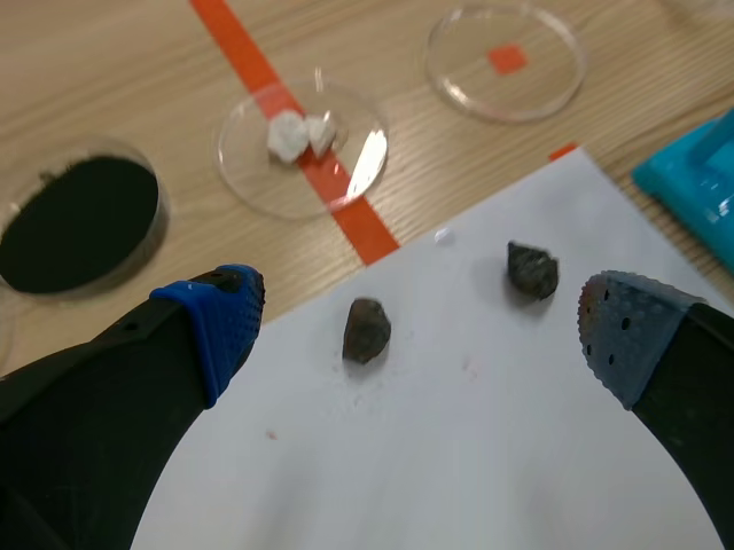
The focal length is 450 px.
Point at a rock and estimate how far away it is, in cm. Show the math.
Position in the image: (368, 323)
Edges: (360, 362), (375, 300)
Size in the image = √((375 - 360)² + (362 - 300)²) = 64 px
Physical size ≈ 2.7 cm
Distance = focal length · physical size / size in the image = 450 · 2.7 / 64 = 19.0 cm
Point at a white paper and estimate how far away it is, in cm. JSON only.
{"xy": [483, 440], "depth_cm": 18.6}
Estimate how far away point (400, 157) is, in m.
0.24
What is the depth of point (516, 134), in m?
0.25
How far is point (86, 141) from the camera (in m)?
0.24
